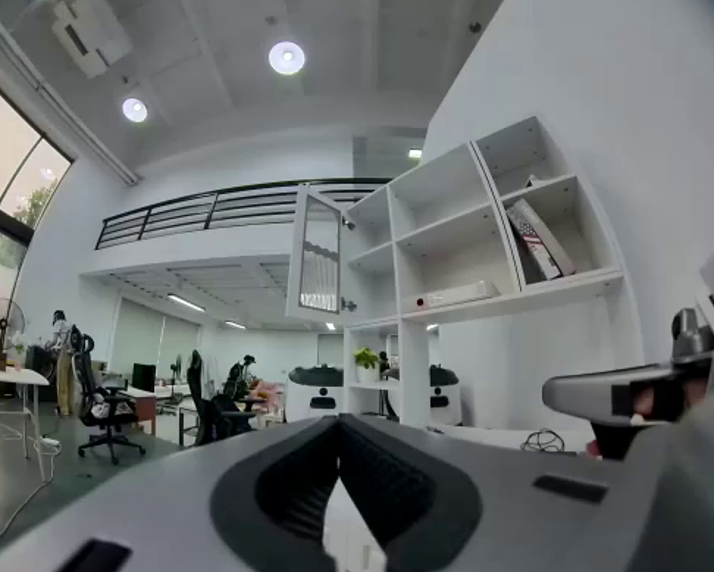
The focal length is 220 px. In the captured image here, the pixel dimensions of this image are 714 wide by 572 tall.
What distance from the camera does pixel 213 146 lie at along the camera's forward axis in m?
3.494

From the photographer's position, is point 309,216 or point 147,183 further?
point 147,183

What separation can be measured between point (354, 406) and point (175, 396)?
226.78 inches

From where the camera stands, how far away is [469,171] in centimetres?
90.5

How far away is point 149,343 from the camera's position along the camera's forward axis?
400.6 centimetres

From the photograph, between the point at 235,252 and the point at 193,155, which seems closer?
the point at 235,252

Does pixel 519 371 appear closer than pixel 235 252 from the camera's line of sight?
Yes

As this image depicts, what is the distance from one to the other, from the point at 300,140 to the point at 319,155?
512mm

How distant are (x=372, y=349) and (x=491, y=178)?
85.4 centimetres

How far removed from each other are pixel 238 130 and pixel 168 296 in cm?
367.4

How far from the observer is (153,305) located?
4.059 m

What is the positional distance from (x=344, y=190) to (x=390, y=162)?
1.419 meters

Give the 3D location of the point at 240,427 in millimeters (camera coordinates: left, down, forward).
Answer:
(792, 960, 1212)

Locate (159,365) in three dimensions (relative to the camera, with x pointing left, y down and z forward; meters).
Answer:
(4.975, 1.909, 4.131)

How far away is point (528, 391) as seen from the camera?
912 millimetres

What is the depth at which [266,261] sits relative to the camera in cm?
281.5

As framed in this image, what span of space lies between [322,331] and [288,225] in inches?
155.27

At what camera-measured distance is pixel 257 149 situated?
355.3 cm

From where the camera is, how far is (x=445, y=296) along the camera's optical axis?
0.705 metres

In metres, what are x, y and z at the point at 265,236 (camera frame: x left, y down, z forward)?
(1.156, -0.656, 2.672)

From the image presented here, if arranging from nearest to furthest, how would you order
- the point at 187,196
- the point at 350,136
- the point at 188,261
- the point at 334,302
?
1. the point at 334,302
2. the point at 188,261
3. the point at 187,196
4. the point at 350,136

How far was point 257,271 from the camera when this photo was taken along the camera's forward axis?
3.229m

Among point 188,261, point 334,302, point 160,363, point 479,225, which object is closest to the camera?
point 479,225
